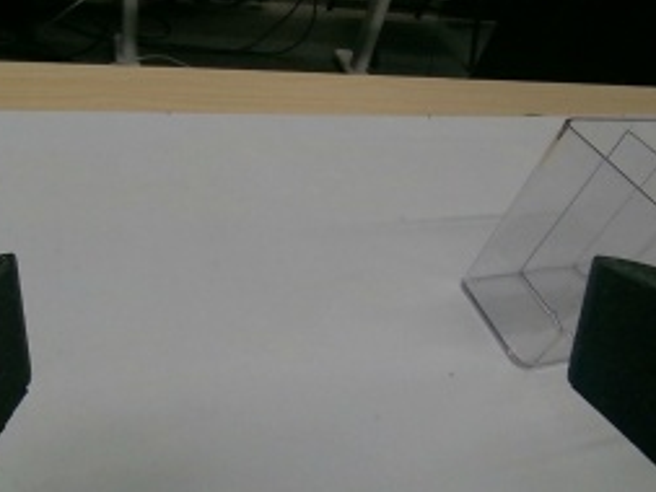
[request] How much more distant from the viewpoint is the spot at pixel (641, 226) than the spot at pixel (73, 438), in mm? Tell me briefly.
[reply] 33 mm more distance.
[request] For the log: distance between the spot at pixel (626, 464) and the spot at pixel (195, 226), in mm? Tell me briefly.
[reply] Around 229 mm.
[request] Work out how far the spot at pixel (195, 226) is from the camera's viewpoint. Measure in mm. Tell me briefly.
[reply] About 292 mm.
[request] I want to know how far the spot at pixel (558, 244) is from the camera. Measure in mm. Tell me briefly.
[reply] Roughly 261 mm from the viewpoint.
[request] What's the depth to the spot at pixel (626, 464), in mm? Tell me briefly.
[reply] Close to 258 mm.
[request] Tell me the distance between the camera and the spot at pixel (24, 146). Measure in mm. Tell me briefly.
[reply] Approximately 300 mm.
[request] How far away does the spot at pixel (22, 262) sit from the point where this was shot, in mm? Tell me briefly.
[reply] I'd say 243 mm.
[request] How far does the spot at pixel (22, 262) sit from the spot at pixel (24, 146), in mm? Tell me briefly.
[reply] Approximately 90 mm.
